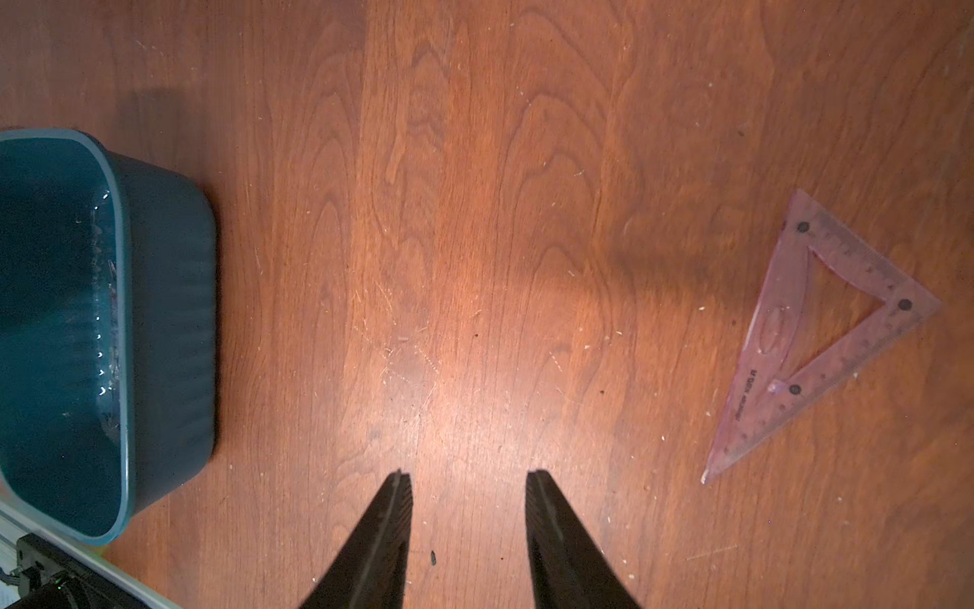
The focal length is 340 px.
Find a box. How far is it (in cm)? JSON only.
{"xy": [173, 295], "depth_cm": 21.6}
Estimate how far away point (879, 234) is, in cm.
14.2
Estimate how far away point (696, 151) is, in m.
0.159
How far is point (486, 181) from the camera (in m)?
0.189
